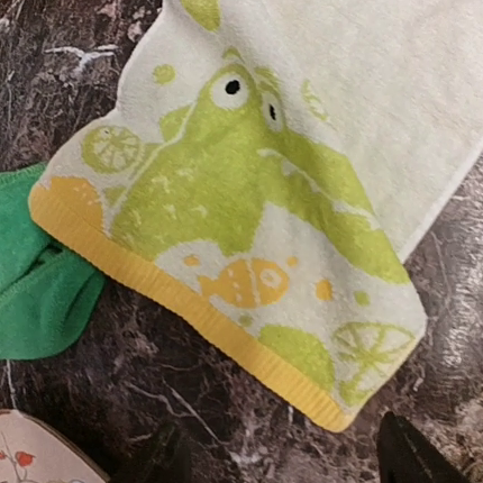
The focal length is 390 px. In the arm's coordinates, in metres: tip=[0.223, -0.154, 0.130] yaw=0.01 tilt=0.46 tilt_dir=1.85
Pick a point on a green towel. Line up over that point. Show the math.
Green towel: pixel (9, 294)
Spot straight below the gripper: (310, 337)
Gap right in the picture ≈ -0.185 m
Gap up in the picture ≈ 0.020 m
Picture right, in the arm's axes = (cos(yaw), sin(yaw)) = (cos(0.01), sin(0.01)) = (1.000, 0.010)
Picture up, in the arm's axes = (-sin(yaw), cos(yaw)) = (-0.010, 1.000)
Move = gap right × picture right + gap up × picture up = -0.185 × (1.000, 0.010) + 0.020 × (-0.010, 1.000) = (-0.185, 0.018) m
Goal = tip + move = (0.223, -0.154) + (-0.185, 0.018) = (0.038, -0.136) m
Distance to move = √((-0.185)² + 0.018²) = 0.186 m
Lined up before the move (within 0.02 m)? 0.186 ≥ 0.02, so no
